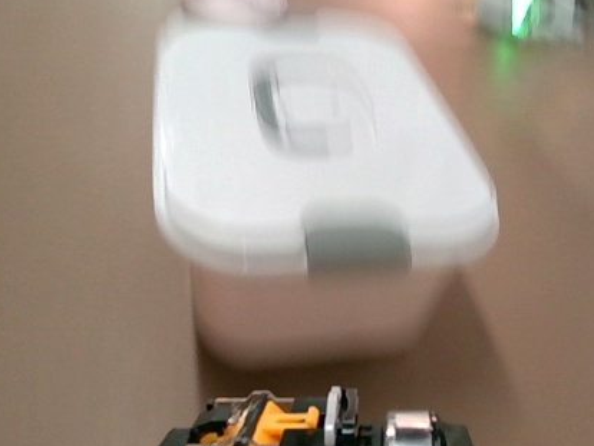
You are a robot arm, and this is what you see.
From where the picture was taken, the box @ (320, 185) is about 0.386m away.
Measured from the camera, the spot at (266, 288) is 0.348m away.
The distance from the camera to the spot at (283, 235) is 0.344m.
